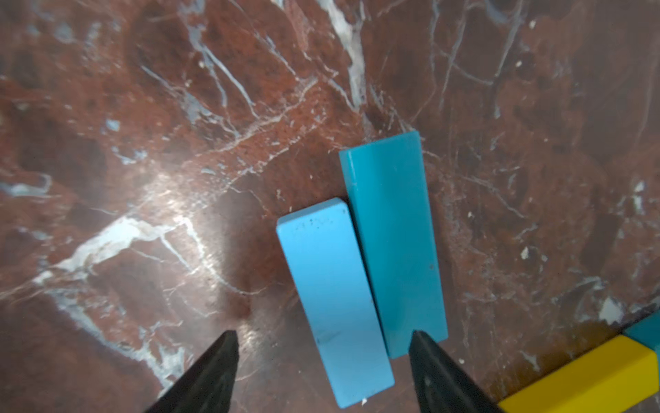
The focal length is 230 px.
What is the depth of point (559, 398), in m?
0.13
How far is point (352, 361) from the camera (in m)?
0.10
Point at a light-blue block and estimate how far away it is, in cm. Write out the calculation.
Location: (315, 231)
Edges: (305, 314), (370, 292)
Size in pixels = √((370 − 305)² + (314 − 292)²) = 69 px
Real size ≈ 2.8 cm
Depth = focal length × real size / size in pixels = 230 × 2.8 / 69 = 9.3 cm
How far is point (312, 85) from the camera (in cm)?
9.4
